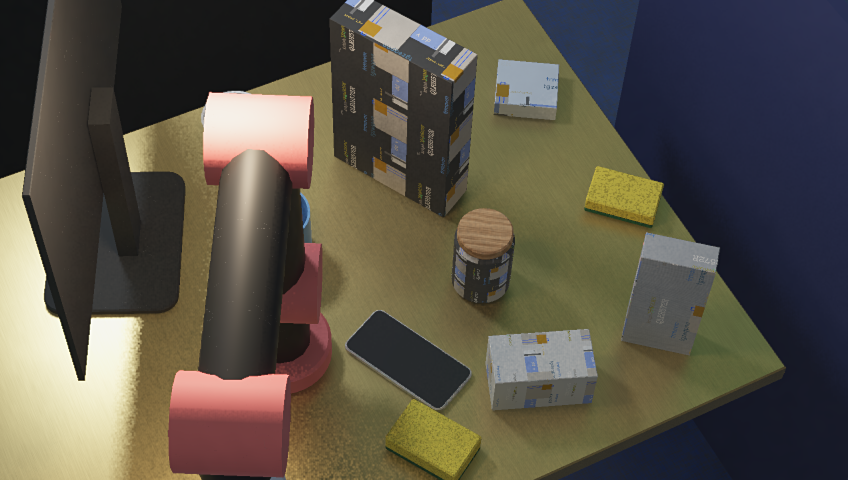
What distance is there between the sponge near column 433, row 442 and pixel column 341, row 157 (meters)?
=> 0.46 meters
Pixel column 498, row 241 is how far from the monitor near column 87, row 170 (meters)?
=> 0.50 meters
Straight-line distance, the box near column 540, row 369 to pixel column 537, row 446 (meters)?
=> 0.10 meters
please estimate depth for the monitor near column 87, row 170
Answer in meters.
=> 1.84 meters
